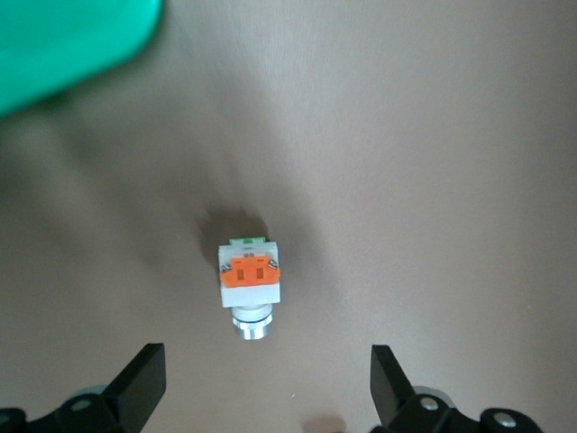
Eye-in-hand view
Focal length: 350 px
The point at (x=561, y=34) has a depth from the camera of 21.8 cm.
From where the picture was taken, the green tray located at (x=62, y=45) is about 17.3 cm away.
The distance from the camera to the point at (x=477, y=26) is 20.9 cm.
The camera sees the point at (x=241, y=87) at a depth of 20.6 cm.
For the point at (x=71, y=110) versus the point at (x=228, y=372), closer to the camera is the point at (x=71, y=110).
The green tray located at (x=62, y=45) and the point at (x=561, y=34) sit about 28.8 cm from each other.
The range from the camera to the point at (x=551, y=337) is 32.7 cm.
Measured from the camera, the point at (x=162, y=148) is 21.2 cm away.
